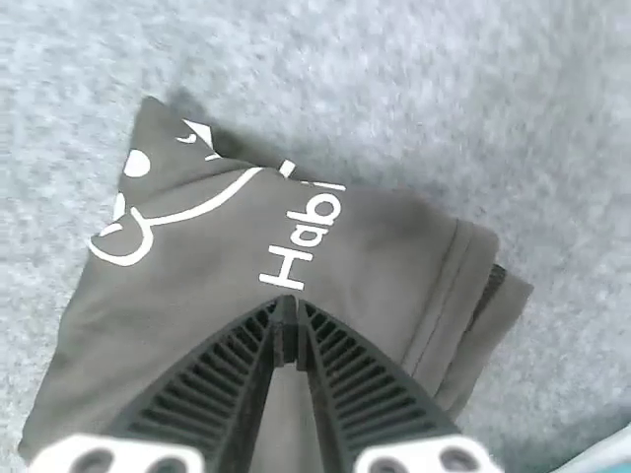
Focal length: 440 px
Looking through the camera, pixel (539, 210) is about 8.1in away.
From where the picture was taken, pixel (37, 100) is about 7.2in away.
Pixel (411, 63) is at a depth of 7.5in.
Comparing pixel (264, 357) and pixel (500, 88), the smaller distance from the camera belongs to pixel (264, 357).
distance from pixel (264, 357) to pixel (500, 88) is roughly 6.2in
